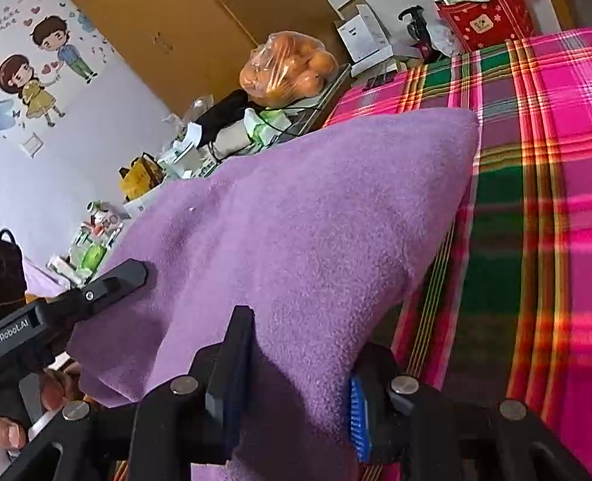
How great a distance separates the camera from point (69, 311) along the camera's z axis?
0.588ft

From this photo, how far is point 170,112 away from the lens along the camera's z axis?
5.899ft

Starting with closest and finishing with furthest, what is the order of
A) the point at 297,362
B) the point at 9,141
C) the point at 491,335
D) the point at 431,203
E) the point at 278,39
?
1. the point at 297,362
2. the point at 431,203
3. the point at 491,335
4. the point at 278,39
5. the point at 9,141

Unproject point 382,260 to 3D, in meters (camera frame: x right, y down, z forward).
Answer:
(0.027, 0.006, 0.111)

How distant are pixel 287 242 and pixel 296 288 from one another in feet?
0.072

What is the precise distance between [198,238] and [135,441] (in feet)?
0.516

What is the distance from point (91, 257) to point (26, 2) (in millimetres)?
1441

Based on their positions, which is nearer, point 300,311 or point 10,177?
point 300,311

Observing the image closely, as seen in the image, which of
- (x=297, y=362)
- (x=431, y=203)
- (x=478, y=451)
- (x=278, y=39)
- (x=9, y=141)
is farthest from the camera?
(x=9, y=141)

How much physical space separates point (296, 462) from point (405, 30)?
1.654 metres

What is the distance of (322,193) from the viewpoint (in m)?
0.140

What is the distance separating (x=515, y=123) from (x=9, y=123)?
189.7 centimetres

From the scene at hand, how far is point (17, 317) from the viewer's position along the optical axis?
0.508ft

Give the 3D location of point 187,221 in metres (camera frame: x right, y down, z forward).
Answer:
(-0.066, -0.011, 0.217)

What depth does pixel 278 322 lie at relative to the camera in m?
0.108

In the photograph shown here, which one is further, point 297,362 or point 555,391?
point 555,391

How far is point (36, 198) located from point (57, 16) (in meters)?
0.977

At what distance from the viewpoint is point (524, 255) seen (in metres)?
0.182

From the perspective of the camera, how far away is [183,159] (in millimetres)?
970

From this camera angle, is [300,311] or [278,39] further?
[278,39]

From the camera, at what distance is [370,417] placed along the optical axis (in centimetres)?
7.4

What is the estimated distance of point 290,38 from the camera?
94.9cm

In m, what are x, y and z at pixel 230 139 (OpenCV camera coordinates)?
(-0.199, -0.304, 1.058)
